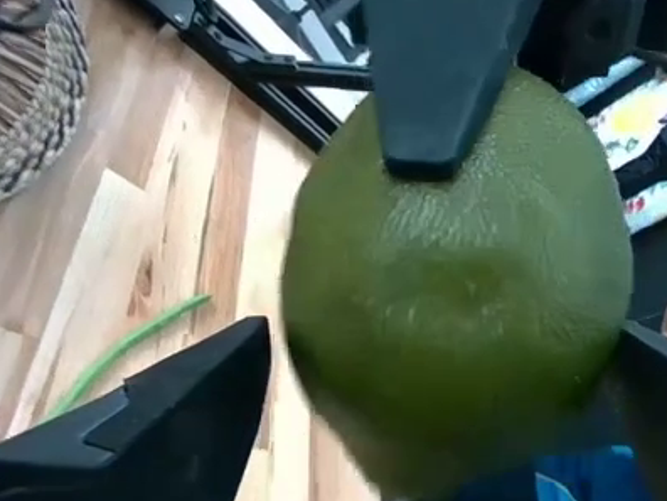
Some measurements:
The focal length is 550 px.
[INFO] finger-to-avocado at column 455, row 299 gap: 31 mm
